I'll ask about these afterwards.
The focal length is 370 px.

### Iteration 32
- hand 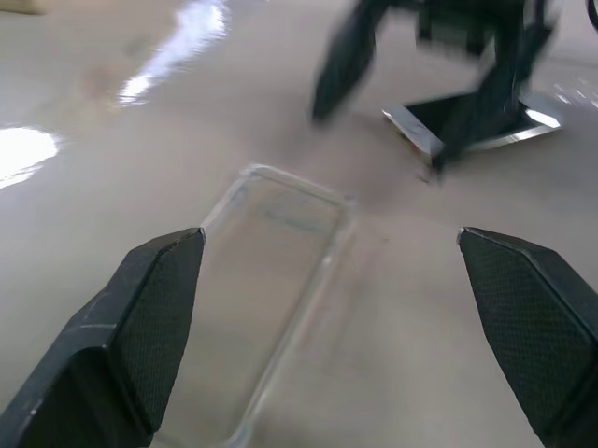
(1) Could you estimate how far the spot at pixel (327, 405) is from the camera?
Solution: 4.5 inches

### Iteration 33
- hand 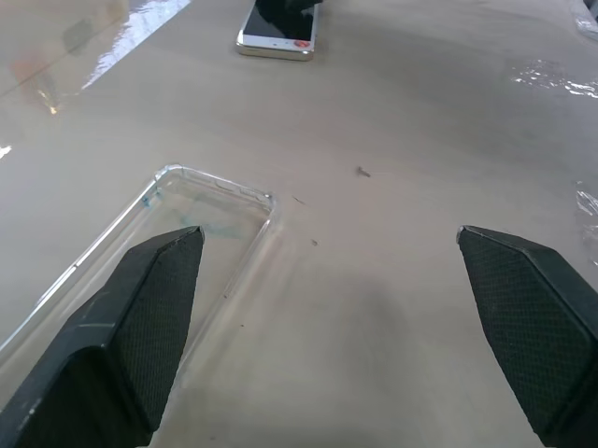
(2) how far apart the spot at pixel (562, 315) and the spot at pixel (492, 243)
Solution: 1.0 inches
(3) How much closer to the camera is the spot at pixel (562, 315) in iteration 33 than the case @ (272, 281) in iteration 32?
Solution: 3.3 inches
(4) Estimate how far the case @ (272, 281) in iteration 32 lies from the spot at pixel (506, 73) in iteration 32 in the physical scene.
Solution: 5.0 inches

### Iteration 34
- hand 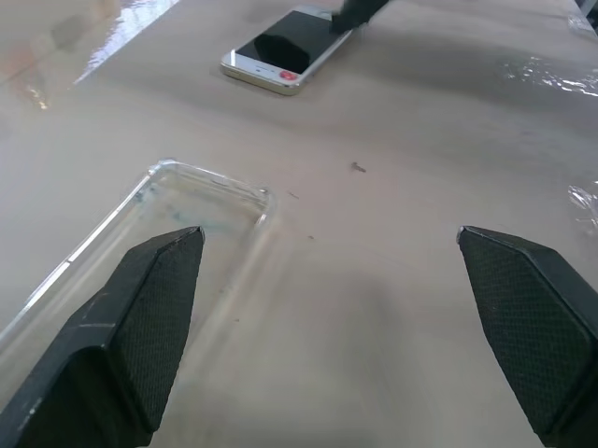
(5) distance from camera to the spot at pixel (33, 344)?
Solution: 4.2 inches

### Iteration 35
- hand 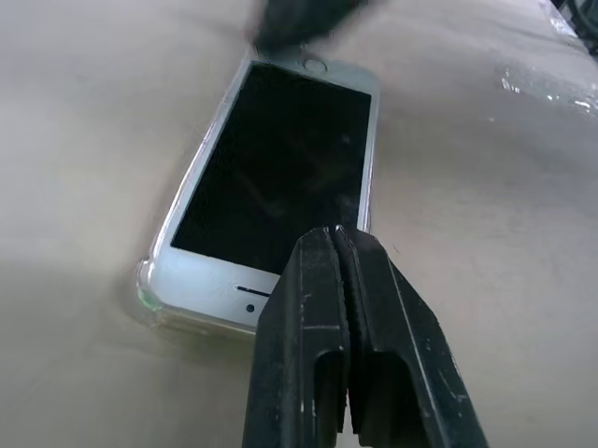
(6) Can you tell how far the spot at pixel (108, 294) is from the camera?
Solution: 3.8 inches
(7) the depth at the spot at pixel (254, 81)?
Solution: 5.7 inches
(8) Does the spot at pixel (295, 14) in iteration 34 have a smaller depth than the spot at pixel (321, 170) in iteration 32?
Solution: no
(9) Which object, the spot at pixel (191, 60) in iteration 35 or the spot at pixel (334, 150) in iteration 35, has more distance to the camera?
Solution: the spot at pixel (191, 60) in iteration 35
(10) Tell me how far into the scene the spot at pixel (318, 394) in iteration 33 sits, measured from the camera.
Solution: 4.3 inches
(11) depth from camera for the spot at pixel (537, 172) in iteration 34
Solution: 7.1 inches
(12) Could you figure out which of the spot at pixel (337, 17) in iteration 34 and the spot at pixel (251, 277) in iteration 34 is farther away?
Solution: the spot at pixel (337, 17) in iteration 34
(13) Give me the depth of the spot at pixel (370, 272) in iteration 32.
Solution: 5.9 inches
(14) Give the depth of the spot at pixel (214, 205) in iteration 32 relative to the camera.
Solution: 6.3 inches
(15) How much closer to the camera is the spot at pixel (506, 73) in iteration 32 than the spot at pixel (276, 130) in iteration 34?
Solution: 1.5 inches
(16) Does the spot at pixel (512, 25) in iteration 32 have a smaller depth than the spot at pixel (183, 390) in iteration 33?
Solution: no
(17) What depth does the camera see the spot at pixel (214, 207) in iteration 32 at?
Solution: 6.3 inches
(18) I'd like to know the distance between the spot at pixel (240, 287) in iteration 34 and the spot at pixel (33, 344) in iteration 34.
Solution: 2.5 inches
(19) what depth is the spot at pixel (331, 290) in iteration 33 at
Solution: 5.2 inches
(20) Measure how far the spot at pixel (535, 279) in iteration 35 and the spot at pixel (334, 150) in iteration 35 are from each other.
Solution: 3.3 inches
